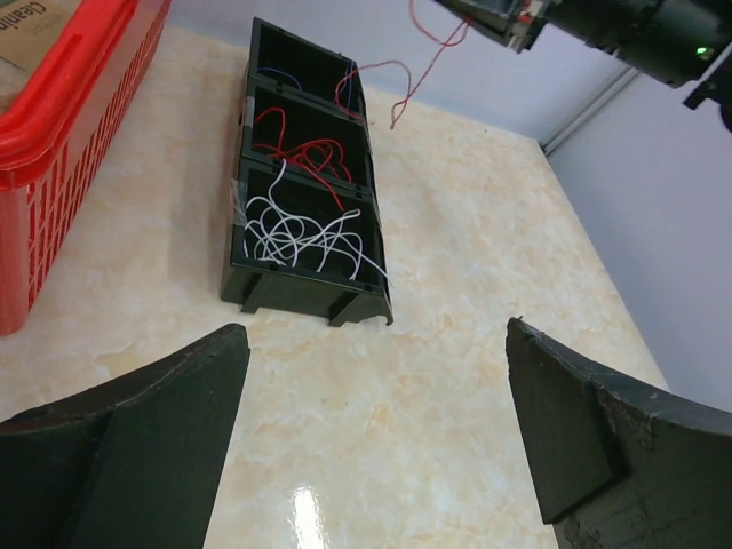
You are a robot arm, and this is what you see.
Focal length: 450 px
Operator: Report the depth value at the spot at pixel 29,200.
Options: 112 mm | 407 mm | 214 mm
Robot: 214 mm
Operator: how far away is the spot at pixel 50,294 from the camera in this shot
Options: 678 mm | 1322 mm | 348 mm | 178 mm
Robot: 348 mm
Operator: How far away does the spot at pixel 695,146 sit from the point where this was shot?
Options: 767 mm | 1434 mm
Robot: 767 mm
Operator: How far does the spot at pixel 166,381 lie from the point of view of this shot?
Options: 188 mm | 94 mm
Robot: 94 mm
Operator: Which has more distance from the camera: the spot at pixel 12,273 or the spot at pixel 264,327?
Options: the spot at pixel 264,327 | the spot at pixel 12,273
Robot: the spot at pixel 264,327
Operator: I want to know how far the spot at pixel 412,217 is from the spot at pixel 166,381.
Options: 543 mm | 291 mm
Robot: 543 mm
